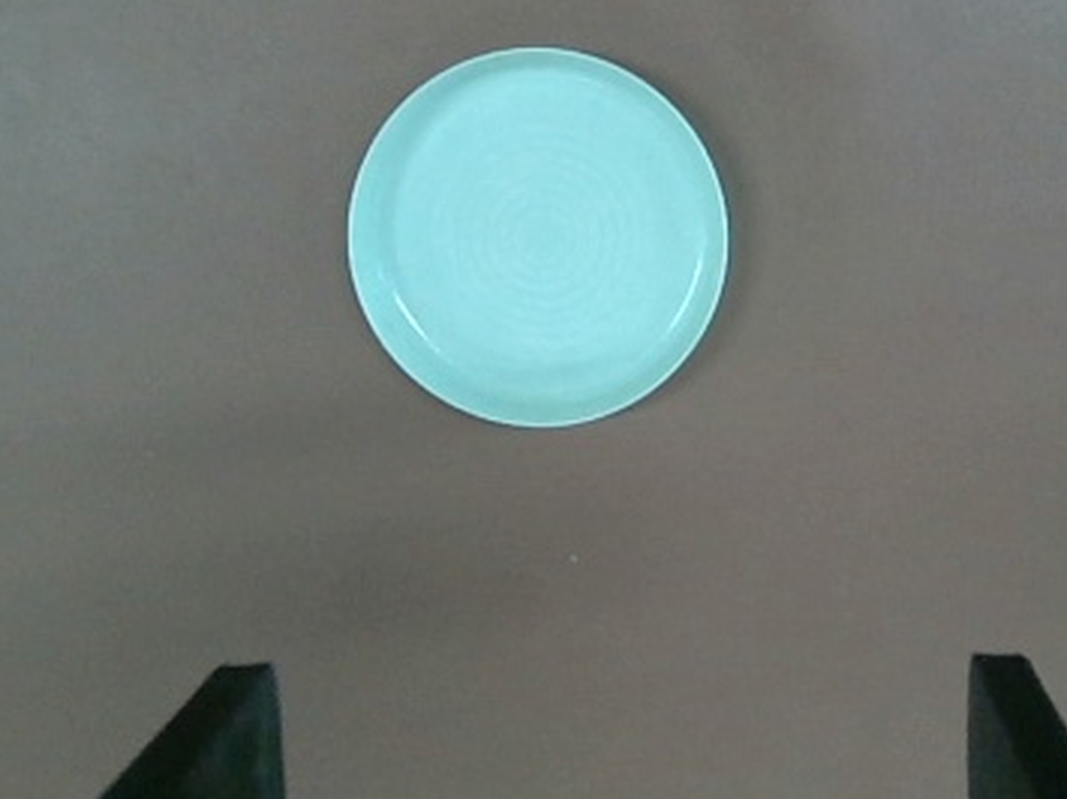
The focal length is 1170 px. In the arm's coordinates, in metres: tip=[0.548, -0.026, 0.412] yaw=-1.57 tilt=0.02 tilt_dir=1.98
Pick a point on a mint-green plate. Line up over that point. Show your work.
Mint-green plate: pixel (536, 214)
Going straight down, the gripper lands at: (699, 287)
Error right in the image: about -0.081 m
Error up in the image: about 0.037 m
Image right, in the arm's axes = (cos(yaw), sin(yaw)) = (cos(-1.57), sin(-1.57)) = (0.001, -1.000)
Image up, in the arm's axes = (-sin(yaw), cos(yaw)) = (1.000, 0.001)
Move = error right * image right + error up * image up = -0.081 * (0.001, -1.000) + 0.037 * (1.000, 0.001) = (0.037, 0.081) m
New position = tip + move = (0.548, -0.026) + (0.037, 0.081) = (0.585, 0.055) m
Length of the move = sqrt(0.037^2 + 0.081^2) = 0.089 m
Lined up already (within 0.02 m)? 0.089 >= 0.02, so no
